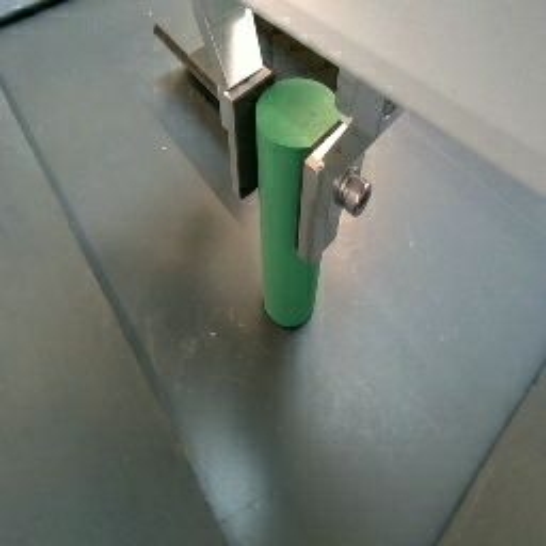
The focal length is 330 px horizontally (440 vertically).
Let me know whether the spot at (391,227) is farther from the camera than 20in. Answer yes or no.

No

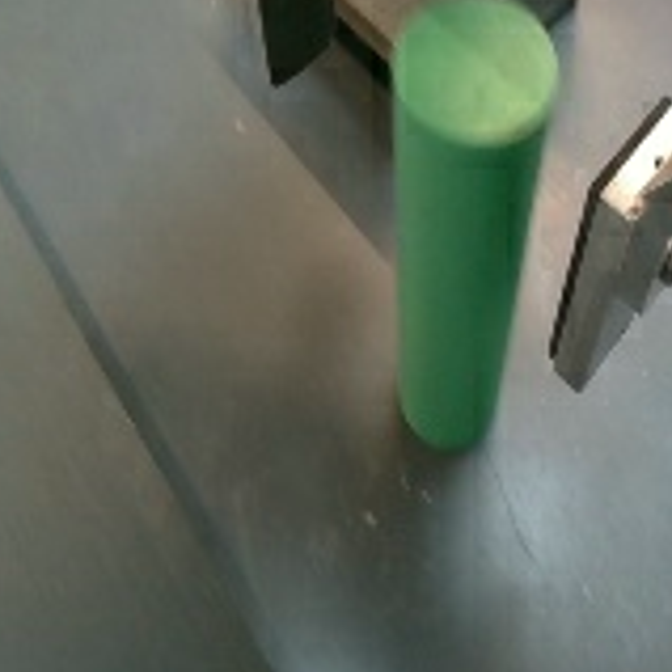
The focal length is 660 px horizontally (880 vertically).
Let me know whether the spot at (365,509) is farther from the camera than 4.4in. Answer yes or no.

Yes

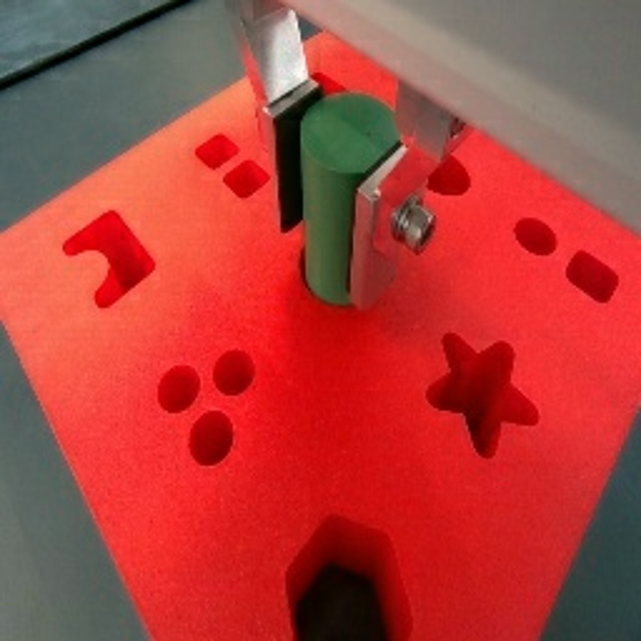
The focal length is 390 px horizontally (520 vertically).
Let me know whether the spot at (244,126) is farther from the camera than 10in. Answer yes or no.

No

